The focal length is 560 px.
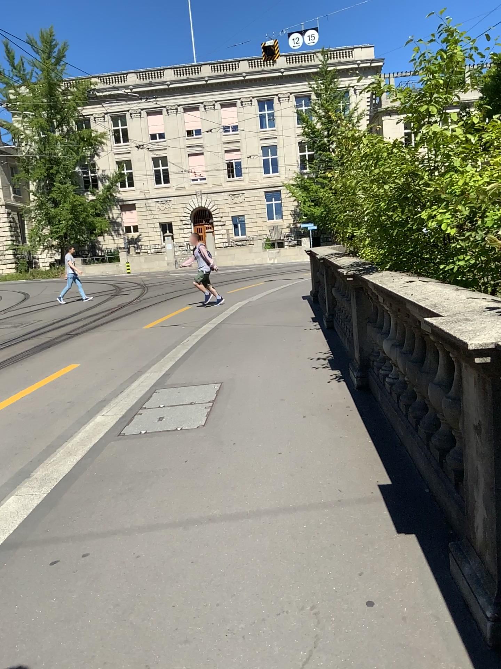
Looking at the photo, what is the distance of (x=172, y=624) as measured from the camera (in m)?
2.15

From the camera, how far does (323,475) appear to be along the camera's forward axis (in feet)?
10.8

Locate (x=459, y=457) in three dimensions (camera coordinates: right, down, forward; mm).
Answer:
(976, 585, 2623)

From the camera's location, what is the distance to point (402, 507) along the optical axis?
110 inches

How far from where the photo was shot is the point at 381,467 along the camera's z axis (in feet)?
10.9

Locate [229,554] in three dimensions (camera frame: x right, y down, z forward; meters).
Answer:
(-0.10, 1.02, 2.58)

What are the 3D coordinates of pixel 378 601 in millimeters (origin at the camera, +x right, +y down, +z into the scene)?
(486, 1028, 2141)

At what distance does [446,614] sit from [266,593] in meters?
0.69

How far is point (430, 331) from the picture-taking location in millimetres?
2271

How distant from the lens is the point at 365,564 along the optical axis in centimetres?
238

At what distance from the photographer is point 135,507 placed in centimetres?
317

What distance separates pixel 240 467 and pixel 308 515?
2.59 feet

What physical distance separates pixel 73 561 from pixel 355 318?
315 centimetres

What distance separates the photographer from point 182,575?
246 centimetres

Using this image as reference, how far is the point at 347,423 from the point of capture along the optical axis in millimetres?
4219

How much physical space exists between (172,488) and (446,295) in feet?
6.36

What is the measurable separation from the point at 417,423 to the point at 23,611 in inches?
86.5
